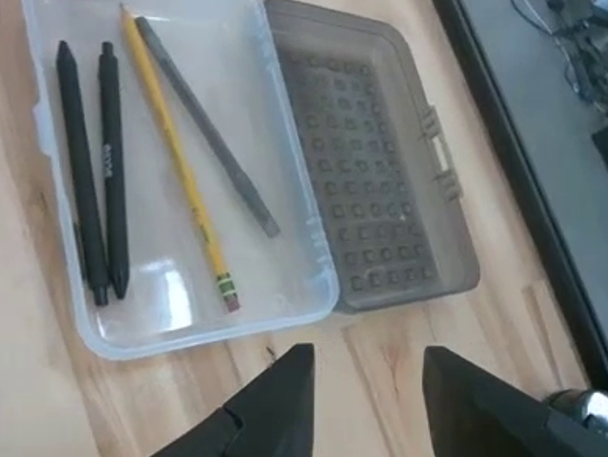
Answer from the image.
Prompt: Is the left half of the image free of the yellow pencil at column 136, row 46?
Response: no

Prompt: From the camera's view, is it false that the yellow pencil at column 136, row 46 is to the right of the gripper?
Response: yes

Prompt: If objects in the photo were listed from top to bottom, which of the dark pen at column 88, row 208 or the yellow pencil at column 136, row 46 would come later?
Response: the dark pen

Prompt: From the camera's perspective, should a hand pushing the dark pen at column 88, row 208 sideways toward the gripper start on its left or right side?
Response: left

